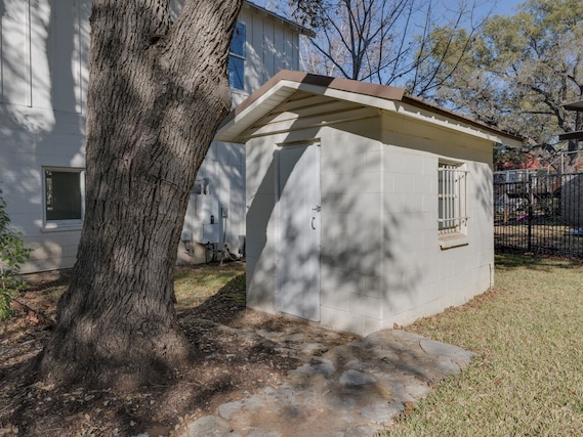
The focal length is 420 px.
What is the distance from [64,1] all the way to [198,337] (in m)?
7.48

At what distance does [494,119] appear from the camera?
69.1ft

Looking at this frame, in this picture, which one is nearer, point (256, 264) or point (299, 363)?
point (299, 363)

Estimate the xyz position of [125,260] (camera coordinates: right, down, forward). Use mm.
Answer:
(-1179, 298, 2951)

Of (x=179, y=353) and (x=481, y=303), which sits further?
(x=481, y=303)

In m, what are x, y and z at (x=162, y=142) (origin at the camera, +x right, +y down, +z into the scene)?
(-0.92, -0.54, 2.96)

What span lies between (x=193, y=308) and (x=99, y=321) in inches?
125

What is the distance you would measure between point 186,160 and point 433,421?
2.44m

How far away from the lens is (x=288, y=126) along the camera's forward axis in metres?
5.32

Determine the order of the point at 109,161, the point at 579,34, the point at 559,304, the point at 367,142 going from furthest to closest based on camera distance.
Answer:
the point at 579,34 > the point at 559,304 > the point at 367,142 > the point at 109,161

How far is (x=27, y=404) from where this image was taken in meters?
2.62

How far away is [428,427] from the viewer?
2.62 meters

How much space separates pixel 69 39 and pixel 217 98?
664 cm

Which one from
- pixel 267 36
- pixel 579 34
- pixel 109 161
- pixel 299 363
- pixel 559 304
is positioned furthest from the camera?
pixel 579 34

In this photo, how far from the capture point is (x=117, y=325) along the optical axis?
2931 millimetres

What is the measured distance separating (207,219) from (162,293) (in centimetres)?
657

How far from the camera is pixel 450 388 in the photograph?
310 centimetres

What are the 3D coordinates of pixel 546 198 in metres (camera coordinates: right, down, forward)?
(7.97, -0.64, 13.24)

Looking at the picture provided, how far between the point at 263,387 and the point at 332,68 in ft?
47.6

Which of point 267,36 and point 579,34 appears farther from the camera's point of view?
point 579,34

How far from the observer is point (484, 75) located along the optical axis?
69.8ft

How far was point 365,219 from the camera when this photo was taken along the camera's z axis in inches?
180

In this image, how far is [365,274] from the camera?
15.0 feet
